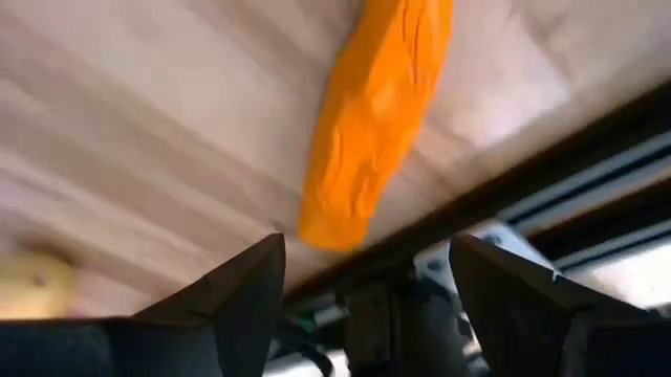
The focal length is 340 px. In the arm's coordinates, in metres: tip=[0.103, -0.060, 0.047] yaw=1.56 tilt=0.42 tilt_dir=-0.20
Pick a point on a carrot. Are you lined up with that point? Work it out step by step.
Carrot: pixel (374, 110)
Where the gripper would land: (375, 169)
Offset right in the picture ~ -0.002 m
Offset up in the picture ~ 0.025 m
Picture right, in the arm's axes = (cos(yaw), sin(yaw)) = (cos(1.56), sin(1.56)) = (0.011, 1.000)
Picture up, in the arm's axes = (-sin(yaw), cos(yaw)) = (-1.000, 0.011)
Move = offset right * picture right + offset up * picture up = -0.002 * (0.011, 1.000) + 0.025 * (-1.000, 0.011) = (-0.025, -0.002) m
Target = tip + move = (0.103, -0.060) + (-0.025, -0.002) = (0.078, -0.062) m
Distance to move = sqrt((-0.025)**2 + (-0.002)**2) = 0.025 m
Lined up (within 0.02 m)? 0.025 >= 0.02, so no
